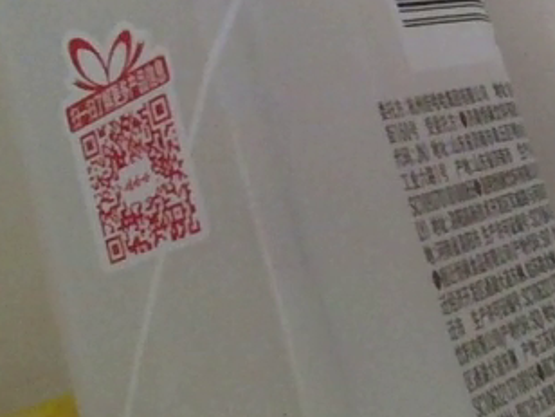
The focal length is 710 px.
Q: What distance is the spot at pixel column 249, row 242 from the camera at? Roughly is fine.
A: Roughly 0.07 m
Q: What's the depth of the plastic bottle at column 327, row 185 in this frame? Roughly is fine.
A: Roughly 0.07 m
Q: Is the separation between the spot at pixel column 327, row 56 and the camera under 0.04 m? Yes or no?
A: No
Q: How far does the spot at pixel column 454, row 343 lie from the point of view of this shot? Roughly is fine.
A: Roughly 0.07 m
